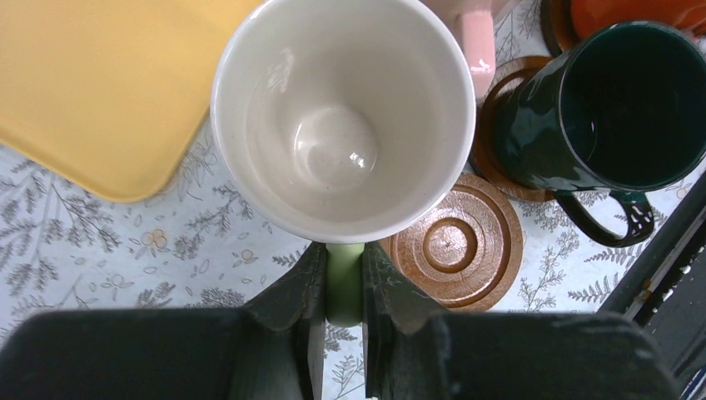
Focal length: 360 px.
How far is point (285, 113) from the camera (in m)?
0.14
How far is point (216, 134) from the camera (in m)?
0.11
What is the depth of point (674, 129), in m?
0.20
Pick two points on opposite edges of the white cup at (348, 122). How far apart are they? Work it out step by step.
Actual span ≈ 8.0 cm
Edge pixels: (211, 122), (474, 122)
Span in the image = 474 - 211 = 263 px
